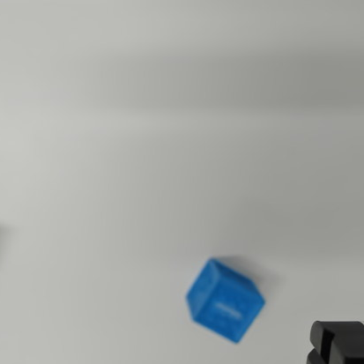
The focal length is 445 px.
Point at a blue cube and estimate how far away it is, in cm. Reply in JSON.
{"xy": [225, 300], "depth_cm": 43.4}
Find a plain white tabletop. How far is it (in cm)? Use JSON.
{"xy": [135, 132], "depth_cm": 44.3}
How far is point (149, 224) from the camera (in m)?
0.468
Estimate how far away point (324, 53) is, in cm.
42.6
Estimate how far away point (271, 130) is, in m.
0.444
